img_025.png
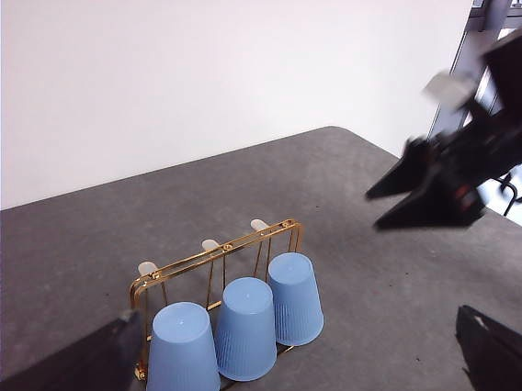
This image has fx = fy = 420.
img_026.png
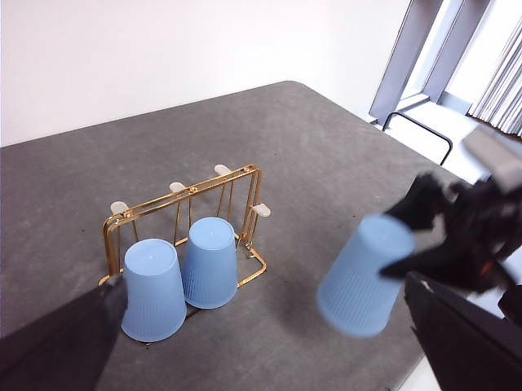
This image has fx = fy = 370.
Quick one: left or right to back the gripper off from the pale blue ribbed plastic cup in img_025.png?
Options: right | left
right

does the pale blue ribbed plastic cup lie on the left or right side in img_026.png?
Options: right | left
right

